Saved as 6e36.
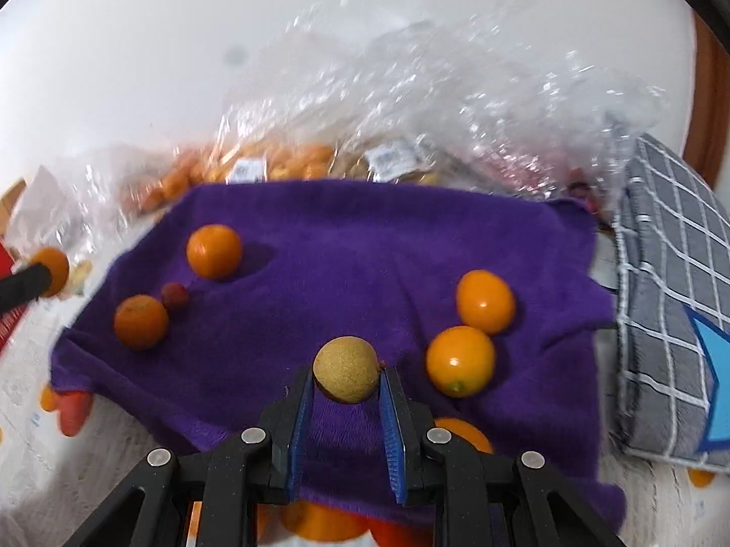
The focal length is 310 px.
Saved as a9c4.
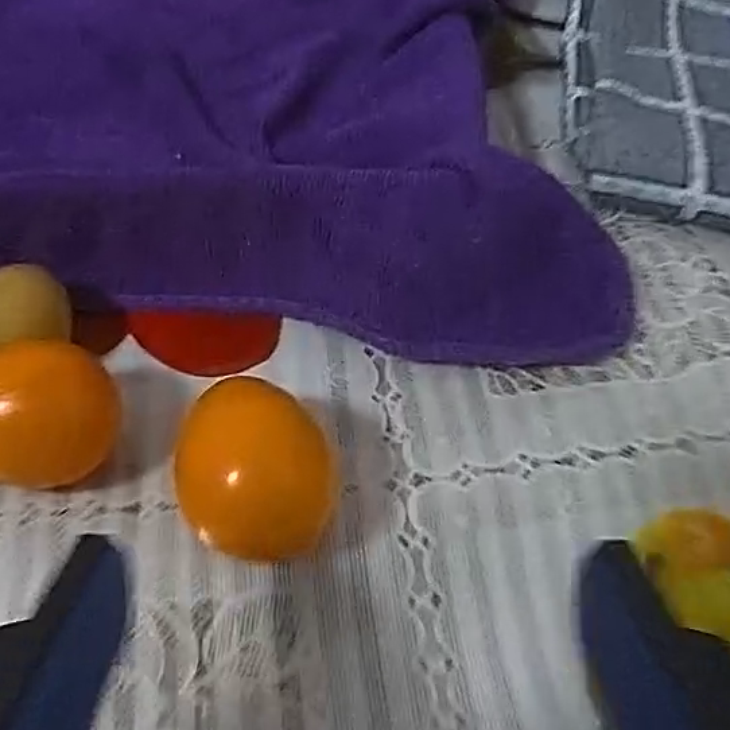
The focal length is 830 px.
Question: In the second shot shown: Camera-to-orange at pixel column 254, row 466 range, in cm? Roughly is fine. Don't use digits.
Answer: fifteen centimetres

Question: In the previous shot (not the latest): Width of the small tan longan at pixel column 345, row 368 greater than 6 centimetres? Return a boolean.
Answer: false

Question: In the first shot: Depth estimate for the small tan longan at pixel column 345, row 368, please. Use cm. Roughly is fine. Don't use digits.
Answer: eleven centimetres

